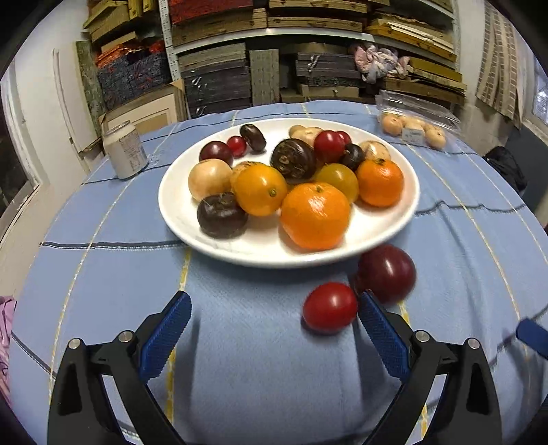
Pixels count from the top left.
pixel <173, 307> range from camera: 9.3 cm
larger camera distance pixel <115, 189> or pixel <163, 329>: pixel <115, 189>
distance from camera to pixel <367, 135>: 23.5 cm
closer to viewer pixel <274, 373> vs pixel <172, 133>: pixel <274, 373>
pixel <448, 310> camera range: 11.2 cm
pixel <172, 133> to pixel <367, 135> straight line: 41.1 cm
